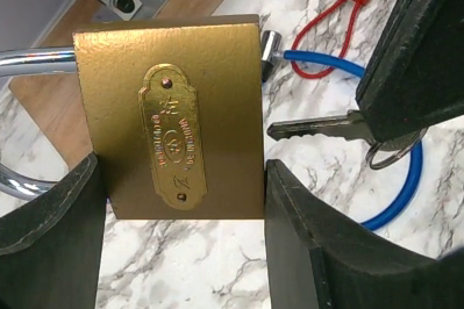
> Would the brass padlock go between two walls 2.6 centimeters apart? (yes/no)
no
> Depth estimate for the brass padlock, please. In cm, please. Just the number.
12.5
